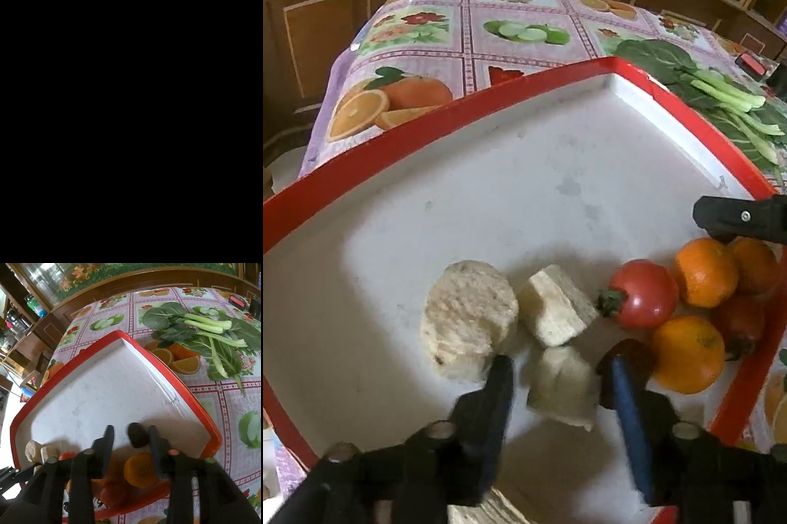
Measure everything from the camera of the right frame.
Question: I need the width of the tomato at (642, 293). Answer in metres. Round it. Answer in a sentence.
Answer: To fit around the tomato at (642, 293), the fingers should spread 0.03 metres.

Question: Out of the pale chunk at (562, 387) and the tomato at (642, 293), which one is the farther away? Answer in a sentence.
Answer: Of the pale chunk at (562, 387) and the tomato at (642, 293), the more remote from the camera is the tomato.

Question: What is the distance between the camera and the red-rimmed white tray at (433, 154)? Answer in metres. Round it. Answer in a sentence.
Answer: The red-rimmed white tray at (433, 154) is at a depth of 0.16 metres.

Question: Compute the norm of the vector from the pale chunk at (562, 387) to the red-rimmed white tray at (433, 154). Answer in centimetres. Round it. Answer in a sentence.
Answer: The distance of the pale chunk at (562, 387) from the red-rimmed white tray at (433, 154) is about 13 centimetres.

